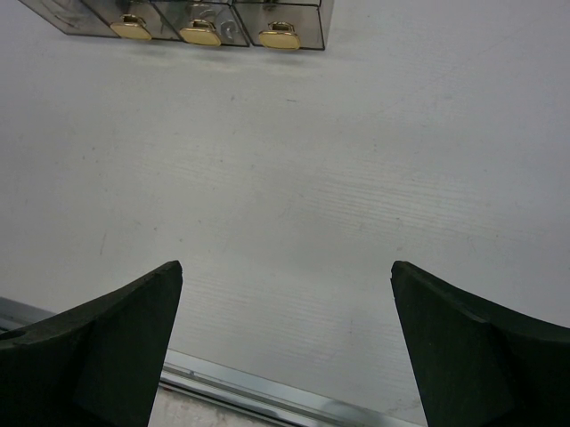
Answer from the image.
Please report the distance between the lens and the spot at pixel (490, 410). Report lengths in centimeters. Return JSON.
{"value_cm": 7.7}

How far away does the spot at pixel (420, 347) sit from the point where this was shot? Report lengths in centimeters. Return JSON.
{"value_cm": 11.7}

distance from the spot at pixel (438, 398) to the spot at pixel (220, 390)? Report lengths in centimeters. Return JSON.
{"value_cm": 28.2}

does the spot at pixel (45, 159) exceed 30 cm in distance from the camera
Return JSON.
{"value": true}

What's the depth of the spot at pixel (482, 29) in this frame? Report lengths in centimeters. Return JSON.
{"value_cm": 32.5}

